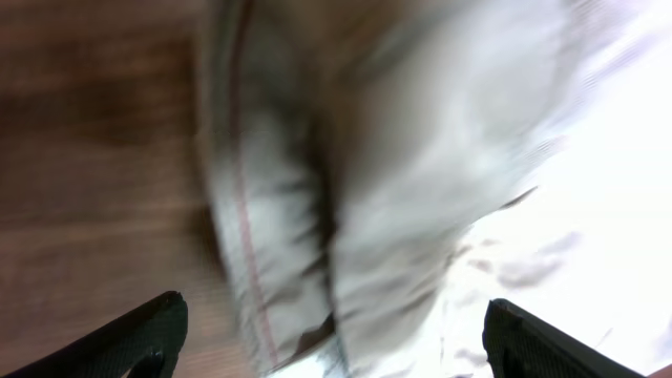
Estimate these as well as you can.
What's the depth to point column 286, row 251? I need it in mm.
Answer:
161 millimeters.
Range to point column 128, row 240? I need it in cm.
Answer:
13.9 centimeters.
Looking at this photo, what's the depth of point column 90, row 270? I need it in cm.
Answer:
13.9 centimeters.
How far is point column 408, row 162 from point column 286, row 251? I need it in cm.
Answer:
7.0 centimeters.
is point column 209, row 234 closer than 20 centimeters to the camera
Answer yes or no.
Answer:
Yes.
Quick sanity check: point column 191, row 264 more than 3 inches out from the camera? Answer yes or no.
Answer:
Yes.
